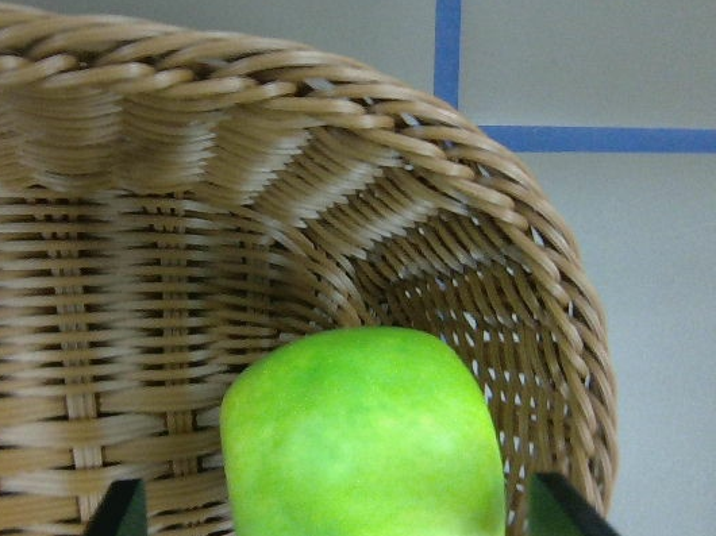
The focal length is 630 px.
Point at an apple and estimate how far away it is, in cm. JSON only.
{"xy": [362, 463], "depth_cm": 14.6}
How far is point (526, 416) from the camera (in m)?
0.196
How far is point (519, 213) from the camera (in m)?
0.163
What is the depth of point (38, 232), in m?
0.186
